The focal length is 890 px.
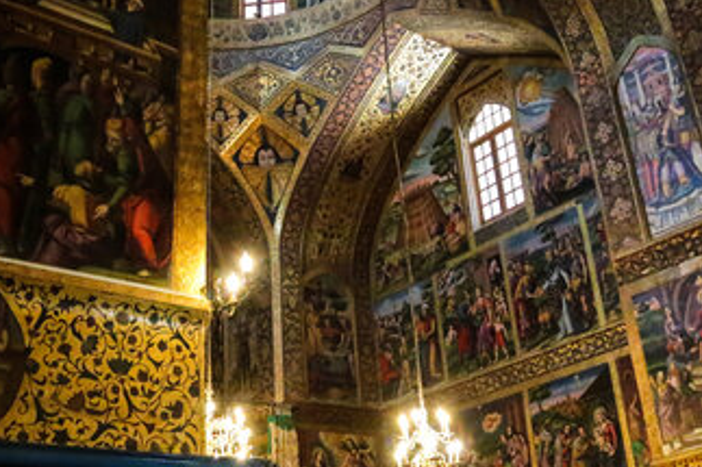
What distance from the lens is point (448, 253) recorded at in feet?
49.9

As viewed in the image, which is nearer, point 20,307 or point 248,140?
point 20,307

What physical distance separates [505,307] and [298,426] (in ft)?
12.9

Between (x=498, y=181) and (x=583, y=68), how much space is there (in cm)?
365

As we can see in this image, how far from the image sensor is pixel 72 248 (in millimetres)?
4323

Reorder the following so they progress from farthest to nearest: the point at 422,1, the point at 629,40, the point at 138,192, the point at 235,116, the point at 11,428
the point at 235,116
the point at 422,1
the point at 629,40
the point at 138,192
the point at 11,428

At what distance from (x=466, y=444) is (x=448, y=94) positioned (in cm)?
602

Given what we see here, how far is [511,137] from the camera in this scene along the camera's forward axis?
14578mm

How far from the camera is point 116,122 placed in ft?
15.7

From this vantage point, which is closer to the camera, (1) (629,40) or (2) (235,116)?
(1) (629,40)

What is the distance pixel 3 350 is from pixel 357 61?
11.9m

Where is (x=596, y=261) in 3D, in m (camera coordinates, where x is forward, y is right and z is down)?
(12.73, 3.57, 0.41)

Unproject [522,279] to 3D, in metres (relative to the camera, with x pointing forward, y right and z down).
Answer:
(13.81, 2.69, 0.71)

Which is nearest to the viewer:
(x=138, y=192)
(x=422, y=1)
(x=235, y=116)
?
(x=138, y=192)

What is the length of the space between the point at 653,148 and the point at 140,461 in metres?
8.52

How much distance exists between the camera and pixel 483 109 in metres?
15.2

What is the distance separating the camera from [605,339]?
12.3 m

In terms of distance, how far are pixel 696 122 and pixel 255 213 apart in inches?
335

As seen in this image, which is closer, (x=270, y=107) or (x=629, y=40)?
(x=629, y=40)

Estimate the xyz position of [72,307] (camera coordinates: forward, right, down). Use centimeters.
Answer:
(418, -125, 33)

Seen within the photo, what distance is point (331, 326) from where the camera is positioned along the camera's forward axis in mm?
16055

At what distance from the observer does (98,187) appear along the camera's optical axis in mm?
4575

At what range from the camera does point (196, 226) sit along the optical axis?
4.80 metres
